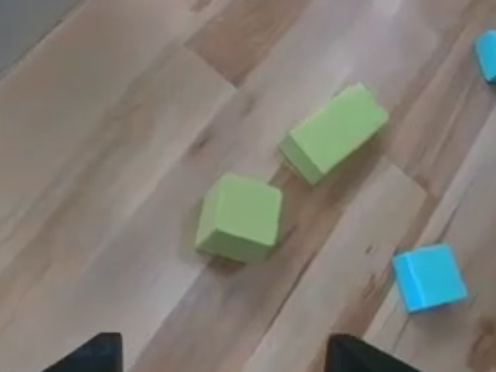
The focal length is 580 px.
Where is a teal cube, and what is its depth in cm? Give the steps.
Position in the image: (430, 275)
Endpoints: (397, 286), (459, 268)
Span in pixels = √((459 − 397)² + (286 − 268)²) = 65 px
Real span ≈ 3.4 cm
Distance from the camera = focal length × real span / span in pixels = 580 × 3.4 / 65 = 30.3 cm
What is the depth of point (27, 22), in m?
0.264
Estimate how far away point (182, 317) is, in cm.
28.0
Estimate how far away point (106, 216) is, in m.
0.283
